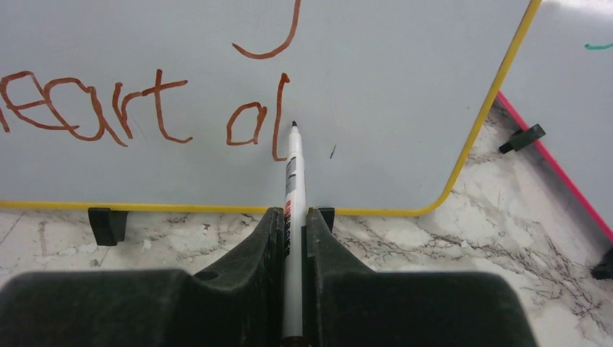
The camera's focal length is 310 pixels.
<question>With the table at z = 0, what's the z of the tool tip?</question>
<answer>I'd estimate 0.121 meters.</answer>
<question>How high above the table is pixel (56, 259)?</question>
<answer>It's 0.000 meters up.</answer>
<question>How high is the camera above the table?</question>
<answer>It's 0.268 meters up.</answer>
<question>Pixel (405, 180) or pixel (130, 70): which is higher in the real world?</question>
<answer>It's pixel (130, 70).</answer>
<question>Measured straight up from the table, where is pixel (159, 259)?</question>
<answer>Its height is 0.000 meters.</answer>
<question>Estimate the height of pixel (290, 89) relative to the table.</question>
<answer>Its height is 0.101 meters.</answer>
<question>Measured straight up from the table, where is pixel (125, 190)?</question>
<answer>Its height is 0.037 meters.</answer>
